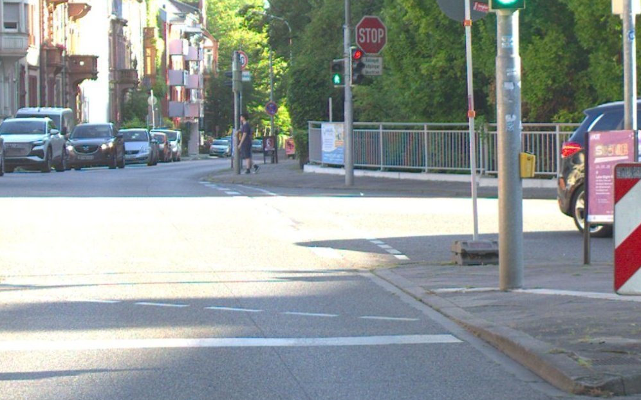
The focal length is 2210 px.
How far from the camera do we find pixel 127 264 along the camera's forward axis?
22.0 meters

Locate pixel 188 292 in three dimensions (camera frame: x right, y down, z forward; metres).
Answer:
(-1.12, 0.78, 18.73)

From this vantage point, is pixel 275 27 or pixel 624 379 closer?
pixel 624 379

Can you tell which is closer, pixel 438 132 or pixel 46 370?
pixel 46 370

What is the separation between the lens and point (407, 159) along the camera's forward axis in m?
52.6

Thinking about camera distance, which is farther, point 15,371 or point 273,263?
point 273,263

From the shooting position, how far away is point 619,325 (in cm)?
1516

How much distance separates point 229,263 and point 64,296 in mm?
3774

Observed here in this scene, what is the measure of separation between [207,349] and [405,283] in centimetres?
577

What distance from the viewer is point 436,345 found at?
1457 cm

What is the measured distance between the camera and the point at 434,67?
5100 cm

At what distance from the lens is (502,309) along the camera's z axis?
16946 mm

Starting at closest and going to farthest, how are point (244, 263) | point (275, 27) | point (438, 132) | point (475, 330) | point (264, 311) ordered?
1. point (475, 330)
2. point (264, 311)
3. point (244, 263)
4. point (438, 132)
5. point (275, 27)

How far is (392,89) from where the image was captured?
55.7 meters

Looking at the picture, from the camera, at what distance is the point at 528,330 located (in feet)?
49.4

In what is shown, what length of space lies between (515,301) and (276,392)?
5.39 m

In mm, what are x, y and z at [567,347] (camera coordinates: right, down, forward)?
(1533, 908, 13765)

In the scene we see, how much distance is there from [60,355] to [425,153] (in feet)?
134

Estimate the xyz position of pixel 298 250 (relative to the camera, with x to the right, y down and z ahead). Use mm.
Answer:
(-240, 550, 24269)

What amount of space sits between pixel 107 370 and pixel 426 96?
123 feet

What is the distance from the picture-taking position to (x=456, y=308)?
1733cm

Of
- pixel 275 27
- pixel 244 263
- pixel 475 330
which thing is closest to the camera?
pixel 475 330

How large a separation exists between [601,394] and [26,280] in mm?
9543
